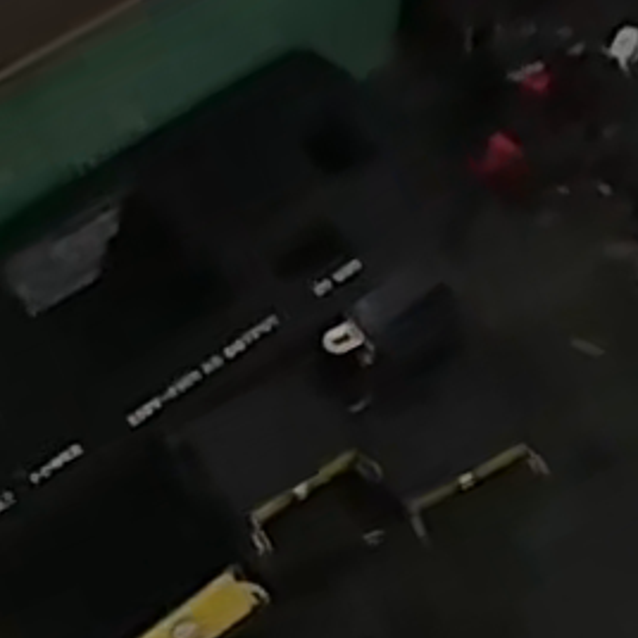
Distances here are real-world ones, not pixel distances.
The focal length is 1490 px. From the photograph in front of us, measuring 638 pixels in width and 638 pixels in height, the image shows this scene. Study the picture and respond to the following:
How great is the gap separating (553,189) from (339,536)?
10.3 cm

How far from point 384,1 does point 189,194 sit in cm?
7.0

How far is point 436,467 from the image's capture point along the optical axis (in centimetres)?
30.2

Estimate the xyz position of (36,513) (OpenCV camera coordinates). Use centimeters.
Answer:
(-5.2, 3.6, 27.3)

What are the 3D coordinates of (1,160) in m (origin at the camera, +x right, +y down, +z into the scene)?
(-0.063, -0.032, 0.294)

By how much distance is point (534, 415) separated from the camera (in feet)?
1.016

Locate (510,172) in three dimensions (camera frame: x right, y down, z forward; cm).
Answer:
(4.2, -3.2, 34.1)

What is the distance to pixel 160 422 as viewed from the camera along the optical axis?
0.282 metres

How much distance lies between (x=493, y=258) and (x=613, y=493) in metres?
0.058

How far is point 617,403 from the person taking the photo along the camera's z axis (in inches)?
12.43

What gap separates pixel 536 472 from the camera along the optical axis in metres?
0.305

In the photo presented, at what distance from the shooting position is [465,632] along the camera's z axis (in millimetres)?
282

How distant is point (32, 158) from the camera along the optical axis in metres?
0.299

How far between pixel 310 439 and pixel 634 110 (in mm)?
119

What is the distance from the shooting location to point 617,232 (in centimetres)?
34.3

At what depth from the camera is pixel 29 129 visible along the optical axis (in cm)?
29.6

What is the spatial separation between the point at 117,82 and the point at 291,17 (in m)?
0.045
